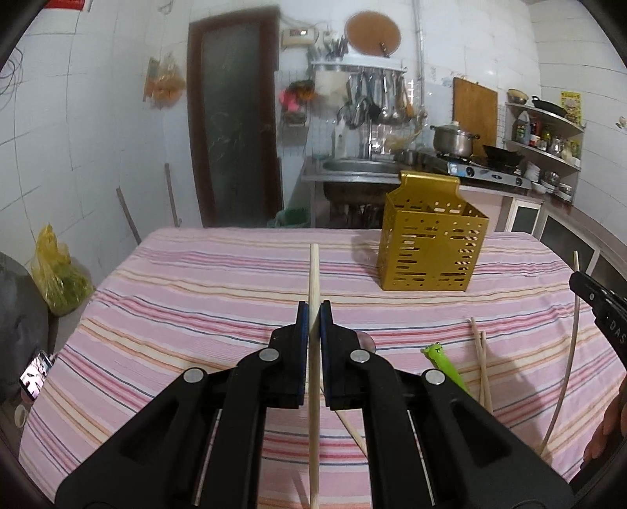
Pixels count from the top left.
- farther target (the golden utensil holder at pixel (429, 251), pixel (235, 113)): Pixel (235, 113).
- the pale wooden chopstick at pixel (314, 274) range from camera: 0.137 m.
- pixel (228, 127)/pixel (174, 209) farther from lens: Pixel (174, 209).
- camera-to-pixel (381, 351) distance: 0.254 m.
- nearer the camera, pixel (377, 304) or pixel (477, 372): Pixel (477, 372).
- range to pixel (162, 96): 1.166 m.
- the golden utensil holder at pixel (429, 251) distance from the pale wooden chopstick at pixel (314, 274): 0.242 m.
